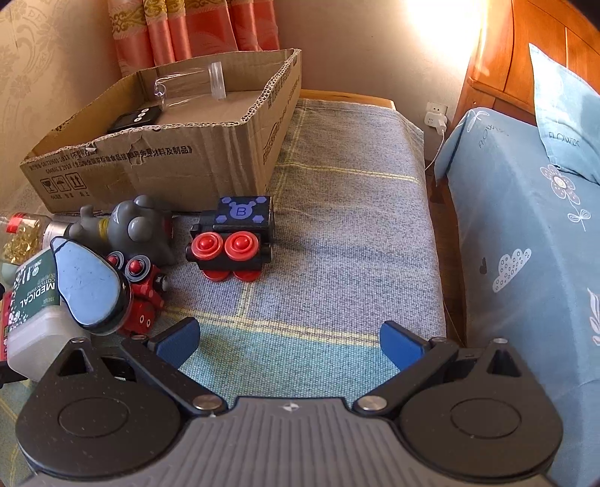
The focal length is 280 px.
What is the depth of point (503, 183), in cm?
48.9
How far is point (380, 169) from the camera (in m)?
0.24
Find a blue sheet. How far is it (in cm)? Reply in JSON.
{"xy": [528, 218], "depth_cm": 39.6}
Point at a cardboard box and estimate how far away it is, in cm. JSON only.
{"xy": [209, 149], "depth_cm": 15.3}
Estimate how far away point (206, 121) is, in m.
0.28
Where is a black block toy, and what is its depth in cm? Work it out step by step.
Location: (232, 237)
Edge pixels: (192, 238), (273, 239)
Size in pixels = sqrt((273 - 192)^2 + (239 - 238)^2) = 81 px
Real size ≈ 4.9 cm
Distance from the camera = focal length * real size / size in pixels = 280 * 4.9 / 81 = 16.9 cm
